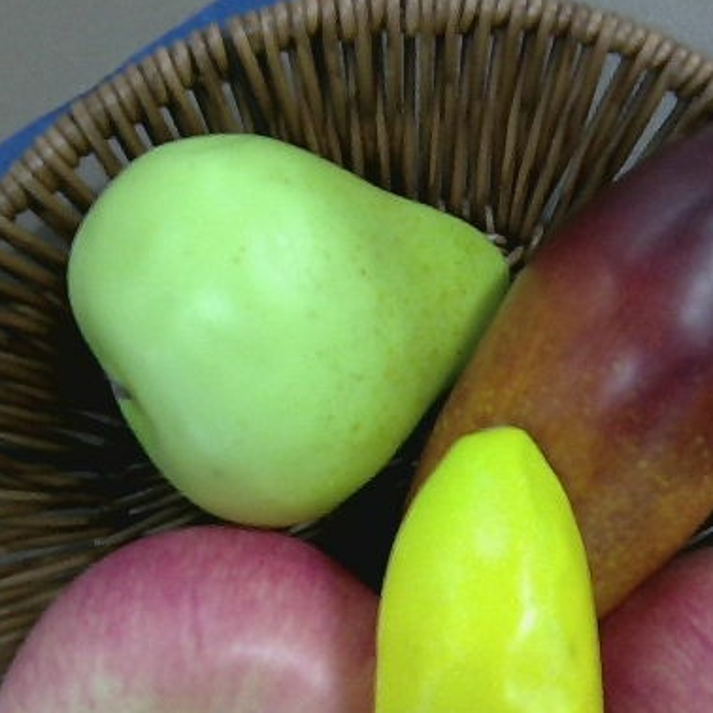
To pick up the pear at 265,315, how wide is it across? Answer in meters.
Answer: 0.071 meters
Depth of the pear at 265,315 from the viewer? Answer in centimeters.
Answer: 15.0 centimeters
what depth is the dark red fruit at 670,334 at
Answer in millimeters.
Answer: 149 millimeters
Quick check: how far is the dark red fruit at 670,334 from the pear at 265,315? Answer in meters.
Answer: 0.070 meters
